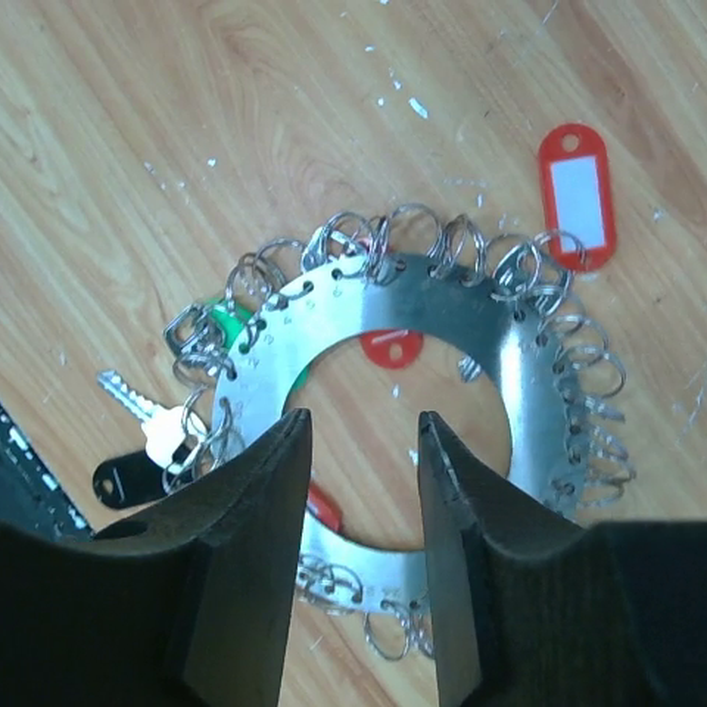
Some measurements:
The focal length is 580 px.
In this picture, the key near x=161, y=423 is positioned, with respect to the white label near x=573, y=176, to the left.
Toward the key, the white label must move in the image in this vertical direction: down.
